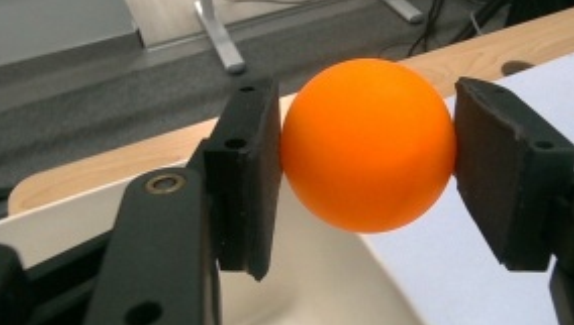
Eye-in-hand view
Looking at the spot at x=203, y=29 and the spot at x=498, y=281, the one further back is the spot at x=203, y=29.
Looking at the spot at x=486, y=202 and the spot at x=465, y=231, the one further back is the spot at x=465, y=231.
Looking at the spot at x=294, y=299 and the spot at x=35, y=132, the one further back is the spot at x=35, y=132.
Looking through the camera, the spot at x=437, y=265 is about 312 millimeters away.
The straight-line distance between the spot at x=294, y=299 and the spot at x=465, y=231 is 146 millimeters.
